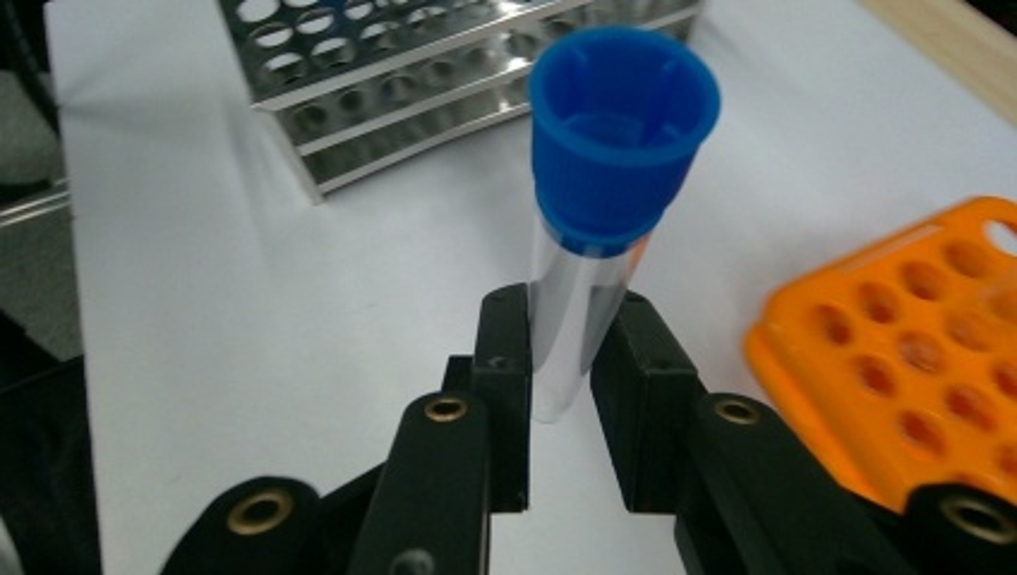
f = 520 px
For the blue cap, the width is 15mm.
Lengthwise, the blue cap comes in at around 22mm.
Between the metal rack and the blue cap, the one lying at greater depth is the metal rack.
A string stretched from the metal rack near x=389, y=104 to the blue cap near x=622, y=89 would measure 231mm.
